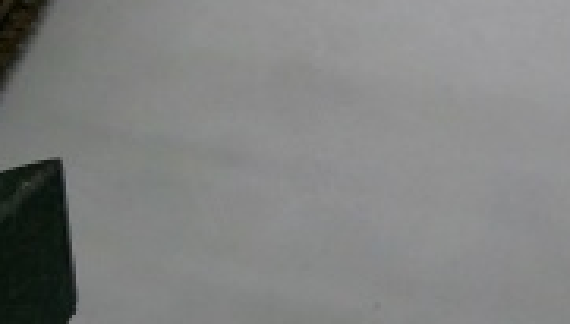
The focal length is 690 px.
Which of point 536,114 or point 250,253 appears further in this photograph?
point 536,114

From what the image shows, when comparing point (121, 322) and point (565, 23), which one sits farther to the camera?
point (565, 23)

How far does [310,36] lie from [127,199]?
0.07m

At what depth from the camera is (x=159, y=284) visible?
6.14 inches

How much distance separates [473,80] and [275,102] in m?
0.06

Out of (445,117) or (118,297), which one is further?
(445,117)

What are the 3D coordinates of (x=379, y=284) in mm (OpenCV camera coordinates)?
(22, 28, 157)

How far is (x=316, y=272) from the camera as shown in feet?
0.52

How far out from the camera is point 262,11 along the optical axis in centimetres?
20.9

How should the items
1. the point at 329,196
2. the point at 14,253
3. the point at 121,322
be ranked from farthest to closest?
1. the point at 329,196
2. the point at 121,322
3. the point at 14,253

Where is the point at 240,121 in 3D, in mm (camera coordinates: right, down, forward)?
(-12, -11, 184)

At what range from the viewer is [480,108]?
0.19 m

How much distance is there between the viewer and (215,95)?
7.45 inches

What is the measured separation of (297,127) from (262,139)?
1.0 centimetres

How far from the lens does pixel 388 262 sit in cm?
16.0

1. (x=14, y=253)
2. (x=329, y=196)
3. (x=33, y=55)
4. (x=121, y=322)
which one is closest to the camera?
(x=14, y=253)

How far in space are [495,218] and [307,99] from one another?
59mm

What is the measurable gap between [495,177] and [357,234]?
41 millimetres

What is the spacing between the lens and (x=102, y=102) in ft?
0.61

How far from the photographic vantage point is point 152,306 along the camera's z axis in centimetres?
15.3

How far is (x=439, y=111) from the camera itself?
18.8cm

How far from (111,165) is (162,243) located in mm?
27

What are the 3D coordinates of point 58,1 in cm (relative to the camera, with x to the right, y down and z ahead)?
(-6.9, -4.9, 20.9)
